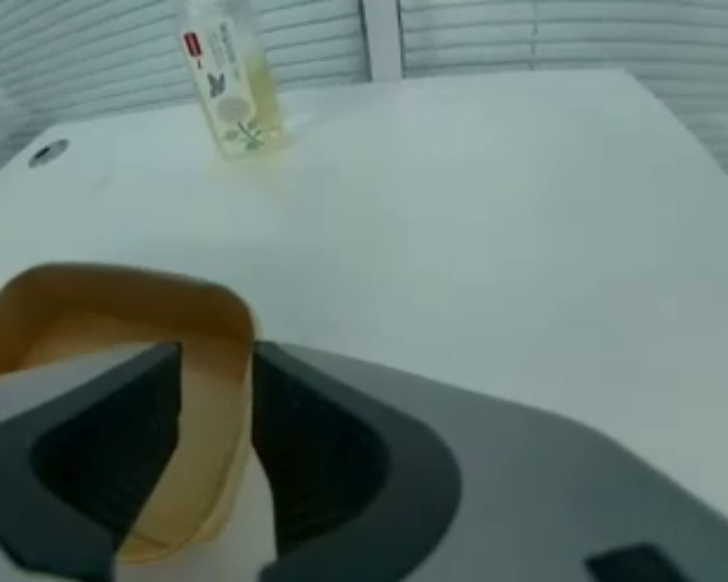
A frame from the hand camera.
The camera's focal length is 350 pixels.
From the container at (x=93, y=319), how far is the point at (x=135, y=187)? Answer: About 15.0 centimetres, straight-line.
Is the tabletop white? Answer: Yes, the tabletop is white.
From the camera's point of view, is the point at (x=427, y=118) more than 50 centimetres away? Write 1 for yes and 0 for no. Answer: 0
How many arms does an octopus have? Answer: Eight arms
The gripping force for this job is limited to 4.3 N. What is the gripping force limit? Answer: The gripping force limit is 4.3 N.
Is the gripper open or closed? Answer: The gripper is open, with a gap between its fingers.
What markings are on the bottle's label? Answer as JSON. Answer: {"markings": ["red logo block", "dark printed text", "green leaf design"]}
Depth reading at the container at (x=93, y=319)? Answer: I'd say 17.1 centimetres.
